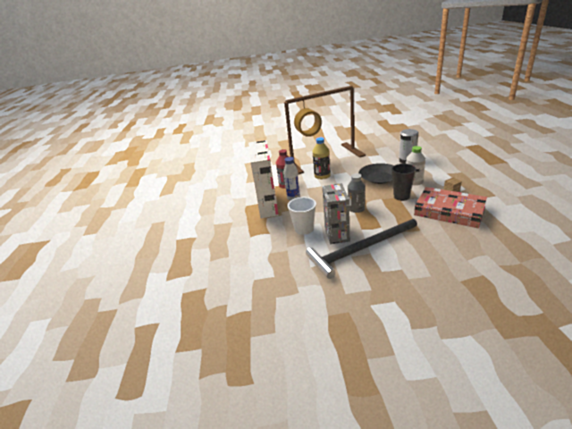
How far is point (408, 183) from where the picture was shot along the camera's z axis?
1.15m

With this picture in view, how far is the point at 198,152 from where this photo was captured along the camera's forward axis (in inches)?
69.08

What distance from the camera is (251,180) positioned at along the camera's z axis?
143.8 centimetres

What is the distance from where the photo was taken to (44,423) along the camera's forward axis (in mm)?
687

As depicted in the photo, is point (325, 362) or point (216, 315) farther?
point (216, 315)

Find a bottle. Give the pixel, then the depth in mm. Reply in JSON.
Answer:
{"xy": [321, 160], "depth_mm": 1340}

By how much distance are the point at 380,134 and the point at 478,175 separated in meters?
0.53

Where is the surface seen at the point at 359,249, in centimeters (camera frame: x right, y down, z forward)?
(20.0, 9.6, 99.4)

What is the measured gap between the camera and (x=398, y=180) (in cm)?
115.5

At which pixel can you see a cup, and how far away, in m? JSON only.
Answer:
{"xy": [402, 180], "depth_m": 1.147}

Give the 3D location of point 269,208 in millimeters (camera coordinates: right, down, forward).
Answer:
(-53, -19, 1184)

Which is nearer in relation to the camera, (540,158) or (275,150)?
(540,158)

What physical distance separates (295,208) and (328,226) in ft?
0.45

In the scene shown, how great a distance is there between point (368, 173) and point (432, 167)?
0.24m

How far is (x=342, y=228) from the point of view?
1.02m

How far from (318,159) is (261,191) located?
0.997ft

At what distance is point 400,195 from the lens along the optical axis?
1183 mm

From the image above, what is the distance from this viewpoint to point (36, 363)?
0.81 metres

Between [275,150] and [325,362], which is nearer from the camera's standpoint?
[325,362]

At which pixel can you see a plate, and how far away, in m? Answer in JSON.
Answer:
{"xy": [377, 172], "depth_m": 1.369}
